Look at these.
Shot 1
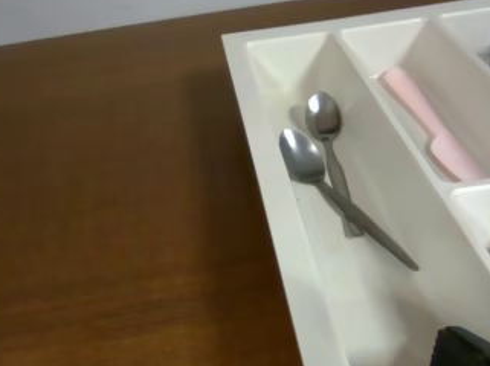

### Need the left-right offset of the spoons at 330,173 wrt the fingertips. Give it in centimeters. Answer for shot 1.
right by 9

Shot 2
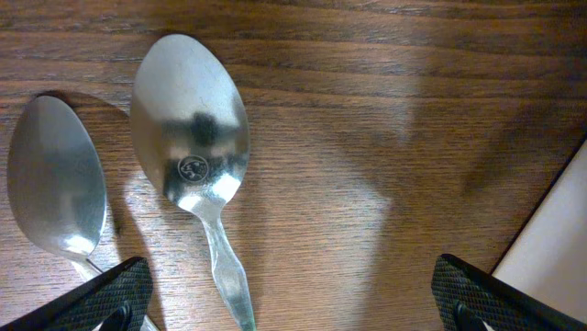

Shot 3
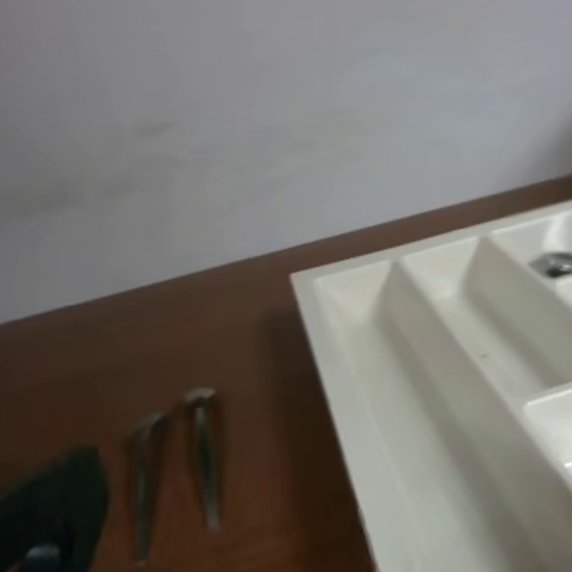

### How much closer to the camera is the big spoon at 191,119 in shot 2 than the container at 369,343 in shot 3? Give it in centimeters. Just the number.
35

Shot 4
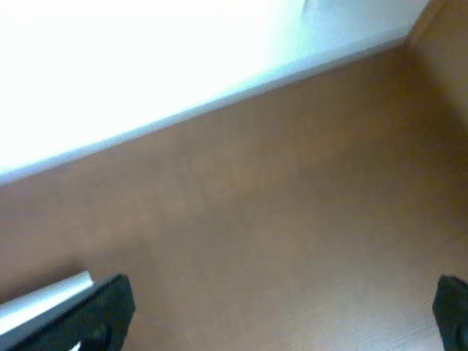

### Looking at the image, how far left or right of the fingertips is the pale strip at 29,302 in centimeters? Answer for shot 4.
left by 27

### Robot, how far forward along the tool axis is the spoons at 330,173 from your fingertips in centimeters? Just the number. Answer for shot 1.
24

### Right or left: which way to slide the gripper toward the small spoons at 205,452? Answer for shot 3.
left

